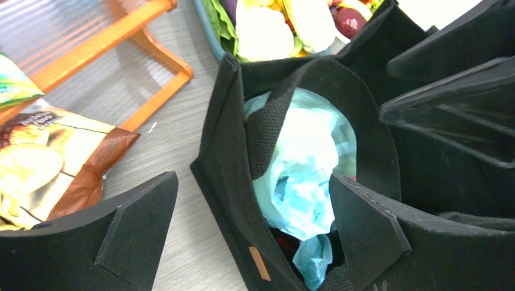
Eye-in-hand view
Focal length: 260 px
- If the gripper pulled the green packet at <20, 90> sideways toward itself, which way would the green packet at <20, 90> slide, right or left, from the camera's view?
= right
- Trimming the image upward from its lower edge, which of the brown crisp pack at <61, 148> or the green packet at <20, 90> is the last to be trimmed off?
= the green packet
- If rows were numbered upward starting from the bottom edge, which of the brown crisp pack at <61, 148> or the green packet at <20, 90> would be in a lower-numbered row?
= the brown crisp pack
- Would panning the wrist camera slightly left bring the brown crisp pack at <61, 148> nearer the image centre?
= yes
- If only the left half of the picture were kept, would the brown crisp pack at <61, 148> be cropped out?
= no
